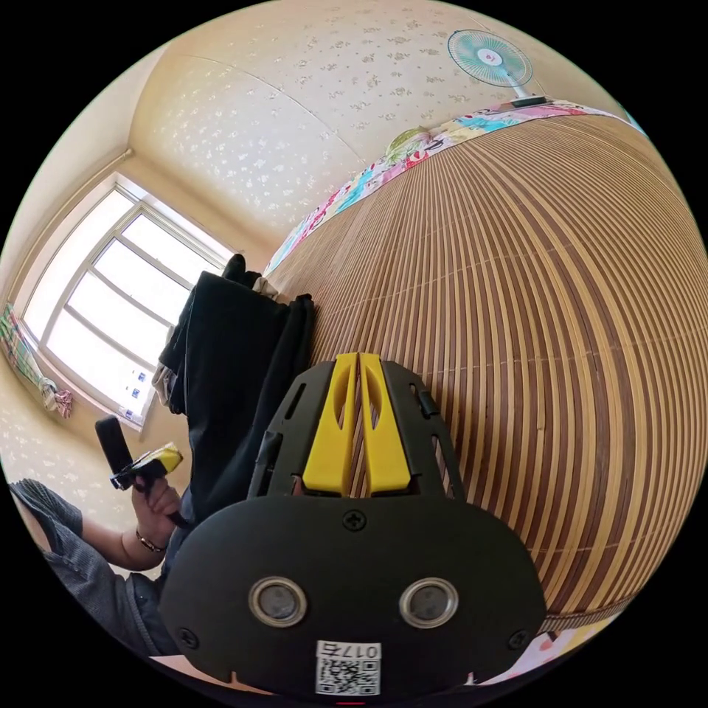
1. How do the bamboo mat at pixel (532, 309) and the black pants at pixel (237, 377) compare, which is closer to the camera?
The bamboo mat.
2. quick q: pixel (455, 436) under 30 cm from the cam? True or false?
True.
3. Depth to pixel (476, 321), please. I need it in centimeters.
16.4 cm.
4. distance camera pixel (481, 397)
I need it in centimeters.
13.6 cm.
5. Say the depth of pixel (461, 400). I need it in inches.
5.8 in.
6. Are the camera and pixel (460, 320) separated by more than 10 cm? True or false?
True.
